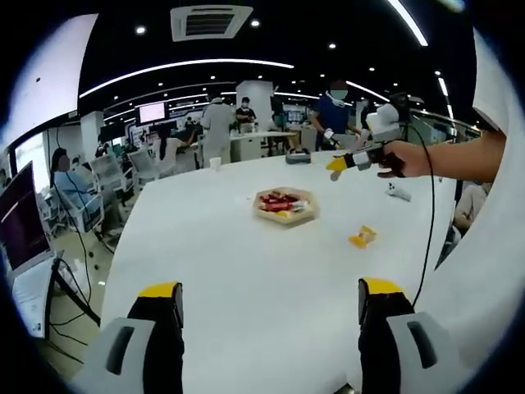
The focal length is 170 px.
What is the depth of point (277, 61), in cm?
339.5
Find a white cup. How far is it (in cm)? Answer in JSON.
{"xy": [216, 160], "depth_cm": 95.1}
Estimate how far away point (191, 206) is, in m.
0.605
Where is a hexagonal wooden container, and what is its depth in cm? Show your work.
Location: (310, 213)
Opposite edges: (253, 206), (318, 206)
Size in pixels = 318 - 253 = 65 px
True size ~ 20.6 cm
Depth = focal length * true size / size in pixels = 170 * 20.6 / 65 = 53.9 cm
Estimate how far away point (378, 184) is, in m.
0.739
